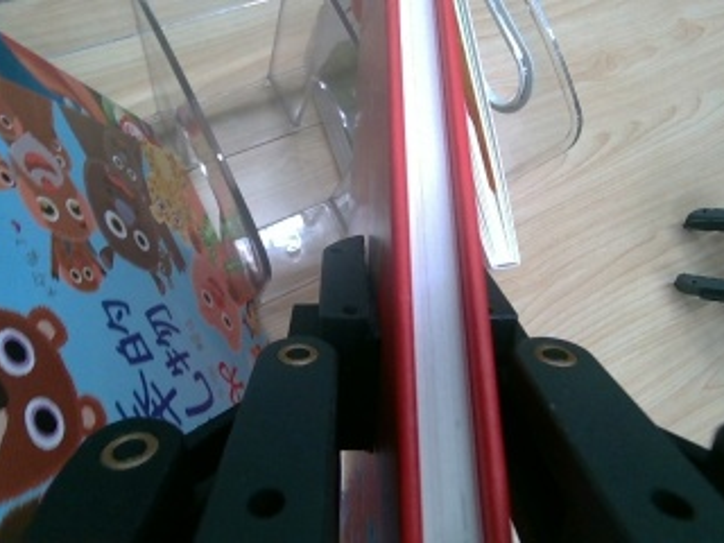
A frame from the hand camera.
nearer item, the spot at <59, 306> vs the spot at <584, 170> ... spot at <59, 306>
point-to-point distance the spot at <584, 170>–the spot at <661, 460> (m) ... 0.400
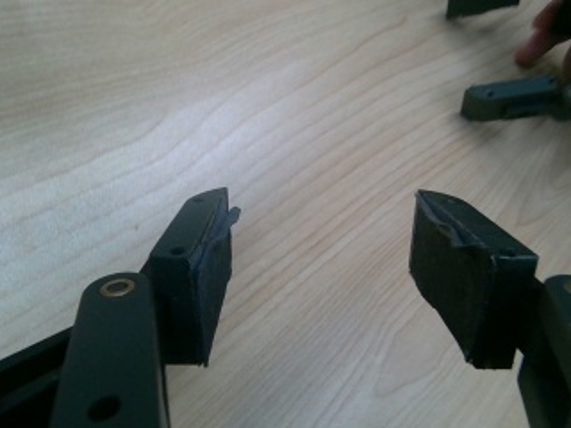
nearer item, the spot at <413, 384> vs the spot at <33, 252> ... spot at <33, 252>
point-to-point distance the spot at <33, 252>–the spot at <338, 56> (m) ... 0.154
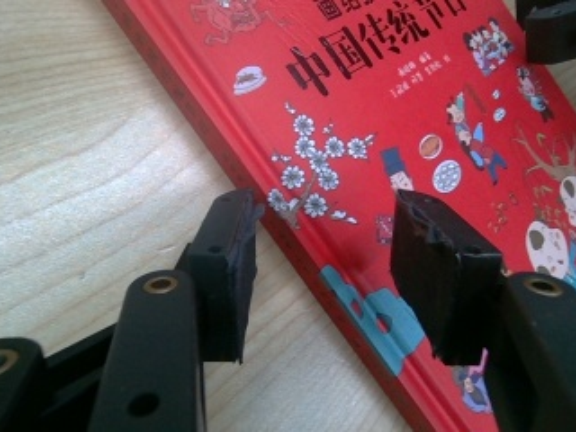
nearer item, the spot at <87, 227> vs the spot at <531, 227> ... spot at <87, 227>
point-to-point distance the spot at <351, 407>–the spot at <117, 87> (m) ... 0.113
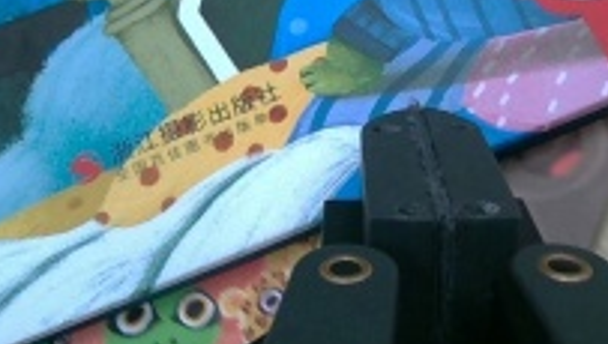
nearer item, the spot at <363, 288> vs the spot at <268, 133> ... spot at <363, 288>
point-to-point distance the spot at <124, 219>–the spot at <127, 91> (m) ... 0.020
